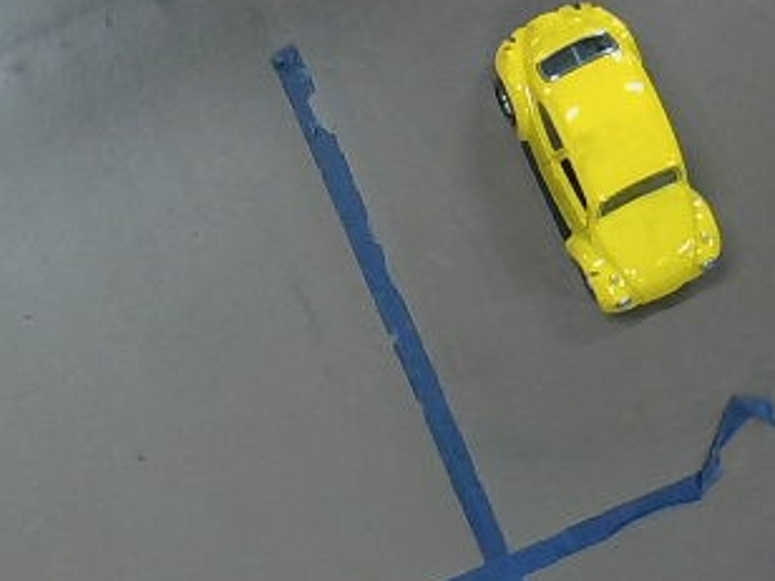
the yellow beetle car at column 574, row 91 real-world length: 0.10 m
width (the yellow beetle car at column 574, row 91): 0.04 m
